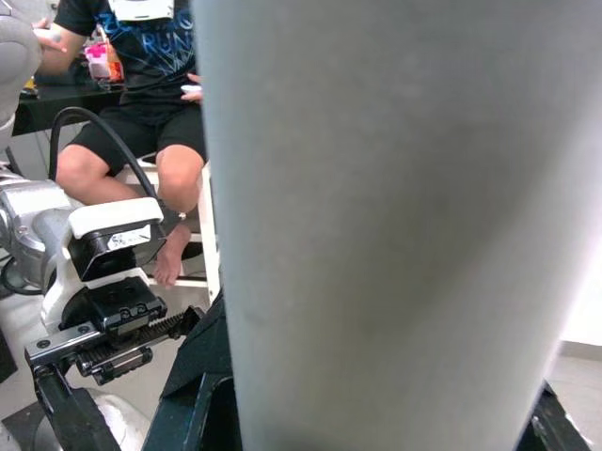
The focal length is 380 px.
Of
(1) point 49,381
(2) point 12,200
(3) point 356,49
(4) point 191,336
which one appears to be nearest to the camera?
(3) point 356,49

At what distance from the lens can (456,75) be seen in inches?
1.79

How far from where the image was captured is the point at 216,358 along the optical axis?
0.226 feet

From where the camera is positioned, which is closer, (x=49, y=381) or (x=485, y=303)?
(x=485, y=303)

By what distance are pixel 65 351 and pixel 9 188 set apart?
16.7cm

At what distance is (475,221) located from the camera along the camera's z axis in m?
0.048

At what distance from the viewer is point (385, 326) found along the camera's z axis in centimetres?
5.2

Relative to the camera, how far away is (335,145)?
0.158ft

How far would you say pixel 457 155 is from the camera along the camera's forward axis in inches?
1.84

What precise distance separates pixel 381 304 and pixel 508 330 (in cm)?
1.7

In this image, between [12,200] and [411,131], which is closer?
[411,131]

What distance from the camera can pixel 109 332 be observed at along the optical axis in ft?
0.722

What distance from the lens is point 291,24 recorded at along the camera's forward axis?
1.81 inches

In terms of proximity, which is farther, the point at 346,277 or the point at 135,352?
the point at 135,352

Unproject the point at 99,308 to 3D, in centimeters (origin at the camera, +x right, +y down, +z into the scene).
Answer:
(-11.9, 5.1, 22.1)

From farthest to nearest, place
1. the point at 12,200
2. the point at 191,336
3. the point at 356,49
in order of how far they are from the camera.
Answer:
the point at 12,200 > the point at 191,336 > the point at 356,49

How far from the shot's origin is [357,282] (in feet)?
0.168

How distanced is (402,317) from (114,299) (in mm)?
219

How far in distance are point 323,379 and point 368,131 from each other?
0.036m

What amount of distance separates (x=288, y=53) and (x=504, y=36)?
0.025 meters

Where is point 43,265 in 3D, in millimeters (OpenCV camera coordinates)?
(-169, 29, 248)

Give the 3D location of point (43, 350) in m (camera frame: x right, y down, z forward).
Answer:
(-0.144, 0.072, 0.212)

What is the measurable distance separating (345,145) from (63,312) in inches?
10.07
